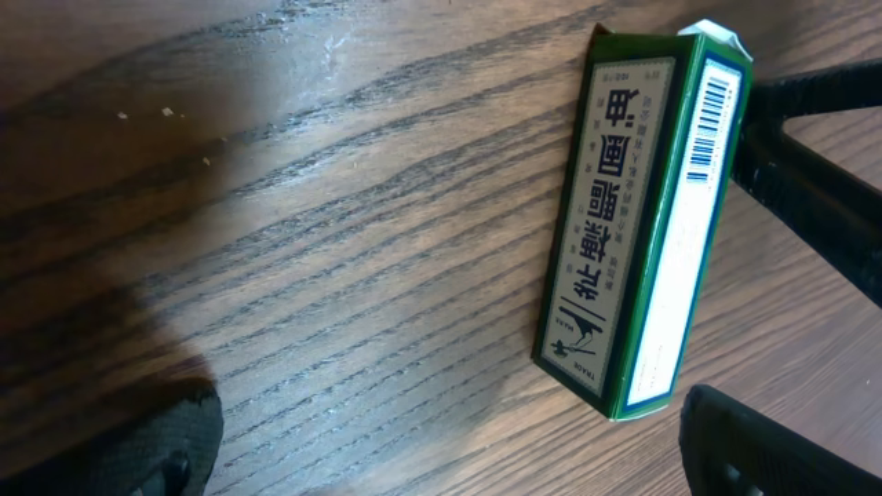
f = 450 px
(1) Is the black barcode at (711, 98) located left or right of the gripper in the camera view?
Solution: right
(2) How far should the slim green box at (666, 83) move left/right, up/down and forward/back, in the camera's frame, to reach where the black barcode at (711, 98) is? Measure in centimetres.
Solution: right by 1.0 cm; down by 0.3 cm; forward by 0.0 cm
